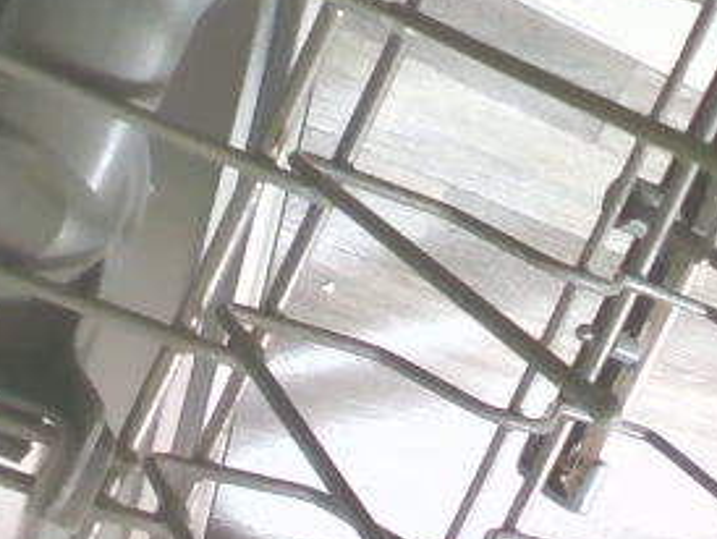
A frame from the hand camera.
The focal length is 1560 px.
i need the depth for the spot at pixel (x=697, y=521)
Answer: 127.5 cm
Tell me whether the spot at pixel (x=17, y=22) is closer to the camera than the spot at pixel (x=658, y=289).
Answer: Yes
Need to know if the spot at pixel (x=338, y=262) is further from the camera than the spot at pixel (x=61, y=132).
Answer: Yes
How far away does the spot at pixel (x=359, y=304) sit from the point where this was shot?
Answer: 107.9 cm
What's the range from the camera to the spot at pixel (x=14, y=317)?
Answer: 27.6 cm
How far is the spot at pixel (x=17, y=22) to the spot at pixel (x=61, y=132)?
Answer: 1.9 cm
